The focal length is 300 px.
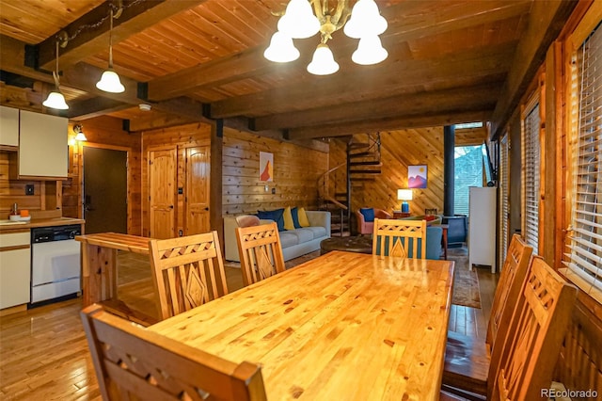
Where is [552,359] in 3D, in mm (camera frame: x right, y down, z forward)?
(564, 355, 666)

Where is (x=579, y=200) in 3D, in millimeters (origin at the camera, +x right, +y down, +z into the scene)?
(1427, 2, 1520)

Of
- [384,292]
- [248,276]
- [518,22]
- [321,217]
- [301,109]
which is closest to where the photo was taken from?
[384,292]

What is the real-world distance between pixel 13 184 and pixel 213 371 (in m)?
4.35

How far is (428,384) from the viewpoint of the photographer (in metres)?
0.76

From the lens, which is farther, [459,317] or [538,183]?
[459,317]

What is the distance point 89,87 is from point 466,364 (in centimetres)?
413

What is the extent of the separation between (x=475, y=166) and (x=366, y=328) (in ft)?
27.4

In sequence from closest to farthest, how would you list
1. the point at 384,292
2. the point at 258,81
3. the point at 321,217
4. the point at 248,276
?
1. the point at 384,292
2. the point at 248,276
3. the point at 258,81
4. the point at 321,217

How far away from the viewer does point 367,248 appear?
13.4 ft

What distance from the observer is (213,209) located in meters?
5.04

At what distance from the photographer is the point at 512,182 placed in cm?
353

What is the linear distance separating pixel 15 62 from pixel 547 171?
4.38 metres

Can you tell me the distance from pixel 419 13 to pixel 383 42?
0.37 meters

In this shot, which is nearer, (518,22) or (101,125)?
(518,22)

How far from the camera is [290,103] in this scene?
4.16 metres

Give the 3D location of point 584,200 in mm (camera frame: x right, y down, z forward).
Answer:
(1454, -2, 1522)

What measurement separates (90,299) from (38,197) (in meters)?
1.70

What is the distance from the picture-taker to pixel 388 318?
46.4 inches

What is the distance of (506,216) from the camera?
4.00 metres

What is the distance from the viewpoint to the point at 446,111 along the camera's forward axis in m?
4.90

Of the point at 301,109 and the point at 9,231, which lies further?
the point at 301,109

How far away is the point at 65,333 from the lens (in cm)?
257
